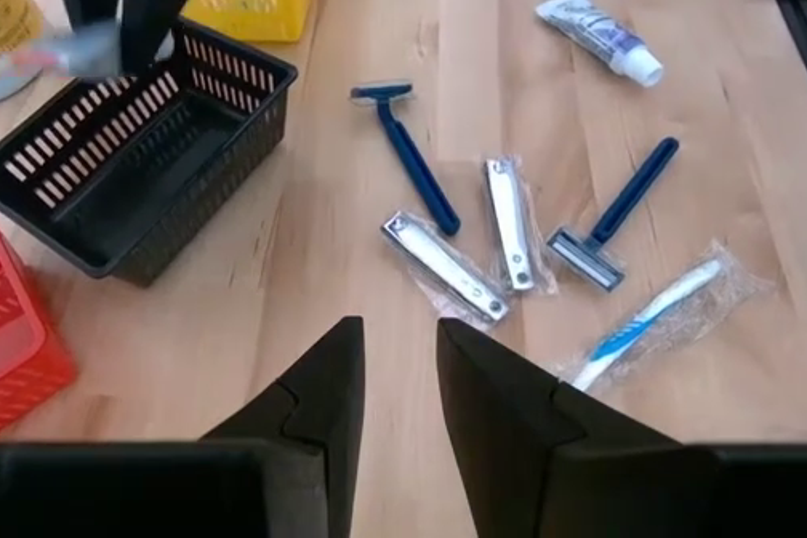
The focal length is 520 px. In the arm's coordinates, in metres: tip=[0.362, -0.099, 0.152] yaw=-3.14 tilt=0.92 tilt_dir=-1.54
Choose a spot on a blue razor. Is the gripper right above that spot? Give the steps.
Blue razor: pixel (409, 157)
Spot straight below the gripper: (390, 475)
Gap right in the image ≈ 0.017 m
Gap up in the image ≈ 0.176 m
Image right, in the arm's axes = (cos(yaw), sin(yaw)) = (cos(-3.14), sin(-3.14)) = (-1.000, -0.002)
Image up, in the arm's axes = (-sin(yaw), cos(yaw)) = (0.002, -1.000)
Move = gap right × image right + gap up × image up = 0.017 × (-1.000, -0.002) + 0.176 × (0.002, -1.000) = (-0.017, -0.176) m
Target = tip + move = (0.362, -0.099) + (-0.017, -0.176) = (0.345, -0.275) m
Distance to move = √((-0.017)² + (-0.176)²) = 0.177 m
Lined up (within 0.02 m)? 0.177 ≥ 0.02, so no
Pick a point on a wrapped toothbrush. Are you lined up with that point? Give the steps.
Wrapped toothbrush: pixel (655, 308)
Spot straight below the gripper: (390, 475)
Gap right in the image ≈ 0.136 m
Gap up in the image ≈ 0.075 m
Image right, in the arm's axes = (cos(yaw), sin(yaw)) = (cos(-3.14), sin(-3.14)) = (-1.000, -0.002)
Image up, in the arm's axes = (-sin(yaw), cos(yaw)) = (0.002, -1.000)
Move = gap right × image right + gap up × image up = 0.136 × (-1.000, -0.002) + 0.075 × (0.002, -1.000) = (-0.136, -0.075) m
Target = tip + move = (0.362, -0.099) + (-0.136, -0.075) = (0.226, -0.174) m
Distance to move = √((-0.136)² + (-0.075)²) = 0.155 m
Lined up (within 0.02 m)? 0.155 ≥ 0.02, so no
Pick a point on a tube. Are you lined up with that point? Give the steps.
Tube: pixel (604, 37)
Spot straight below the gripper: (390, 475)
Gap right in the image ≈ 0.148 m
Gap up in the image ≈ 0.259 m
Image right, in the arm's axes = (cos(yaw), sin(yaw)) = (cos(-3.14), sin(-3.14)) = (-1.000, -0.002)
Image up, in the arm's axes = (-sin(yaw), cos(yaw)) = (0.002, -1.000)
Move = gap right × image right + gap up × image up = 0.148 × (-1.000, -0.002) + 0.259 × (0.002, -1.000) = (-0.147, -0.259) m
Target = tip + move = (0.362, -0.099) + (-0.147, -0.259) = (0.215, -0.358) m
Distance to move = √((-0.147)² + (-0.259)²) = 0.298 m
Lined up (within 0.02 m)? 0.298 ≥ 0.02, so no
